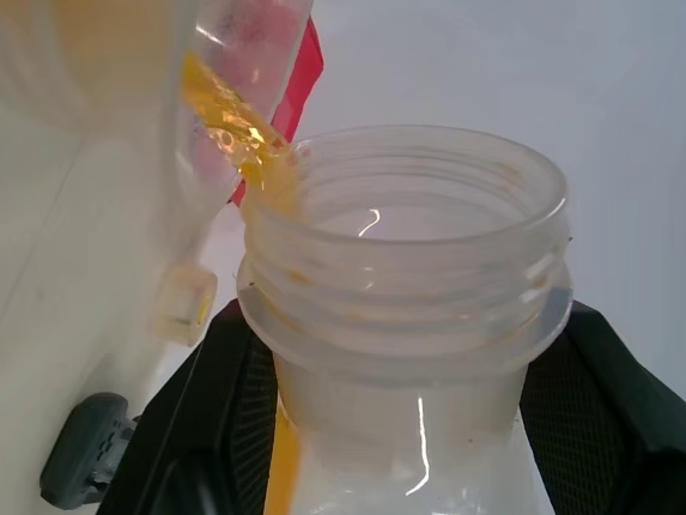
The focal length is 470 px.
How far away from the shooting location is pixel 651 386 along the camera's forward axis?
0.209ft

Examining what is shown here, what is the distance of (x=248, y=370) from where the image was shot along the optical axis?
0.066m

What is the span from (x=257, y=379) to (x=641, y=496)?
5.3 centimetres

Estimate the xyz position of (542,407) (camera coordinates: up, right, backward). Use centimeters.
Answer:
(-2.5, 3.3, -7.7)

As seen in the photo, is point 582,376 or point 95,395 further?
point 95,395

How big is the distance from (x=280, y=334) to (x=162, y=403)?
0.018 meters

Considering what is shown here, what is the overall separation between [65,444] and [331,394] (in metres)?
0.366

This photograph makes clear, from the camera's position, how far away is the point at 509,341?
0.234 feet

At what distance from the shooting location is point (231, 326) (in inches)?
2.86

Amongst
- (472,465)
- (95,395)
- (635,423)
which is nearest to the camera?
(635,423)

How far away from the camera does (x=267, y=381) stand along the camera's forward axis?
0.075m

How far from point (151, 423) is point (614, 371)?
0.208 feet

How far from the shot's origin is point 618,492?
0.061 m

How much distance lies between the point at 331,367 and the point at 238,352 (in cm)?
1.3

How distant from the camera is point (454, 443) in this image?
3.18 inches

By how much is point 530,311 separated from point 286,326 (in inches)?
1.50

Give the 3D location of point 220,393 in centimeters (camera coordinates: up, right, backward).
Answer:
(-1.8, -1.6, -6.3)

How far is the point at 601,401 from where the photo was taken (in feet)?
0.210

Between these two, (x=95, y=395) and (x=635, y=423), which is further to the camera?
(x=95, y=395)

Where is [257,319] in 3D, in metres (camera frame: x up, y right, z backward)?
(-0.009, -0.013, -0.072)

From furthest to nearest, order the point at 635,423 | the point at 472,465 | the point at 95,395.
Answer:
the point at 95,395, the point at 472,465, the point at 635,423

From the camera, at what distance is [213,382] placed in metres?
0.064
